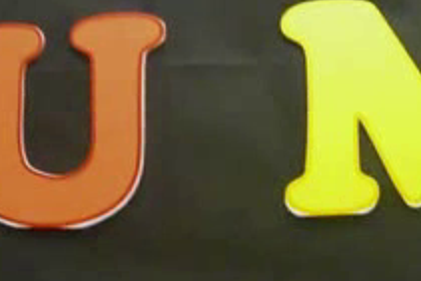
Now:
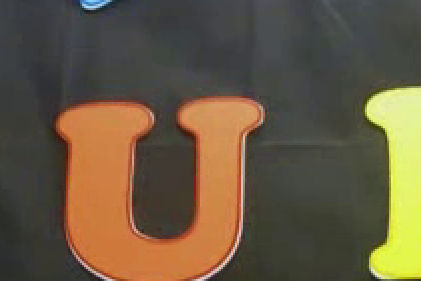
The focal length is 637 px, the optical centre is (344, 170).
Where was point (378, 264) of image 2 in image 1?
[294, 198]
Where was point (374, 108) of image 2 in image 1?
[290, 22]
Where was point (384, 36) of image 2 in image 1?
out of view
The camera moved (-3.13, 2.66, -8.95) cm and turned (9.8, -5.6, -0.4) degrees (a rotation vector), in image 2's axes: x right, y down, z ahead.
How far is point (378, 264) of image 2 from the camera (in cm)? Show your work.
Match in image 1: (294, 198)
Lens distortion: too large to triangulate
Depth ≈ 78.7 cm
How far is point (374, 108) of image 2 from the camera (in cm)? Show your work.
Match in image 1: (290, 22)
Lens distortion: too large to triangulate
Depth ≈ 83.5 cm
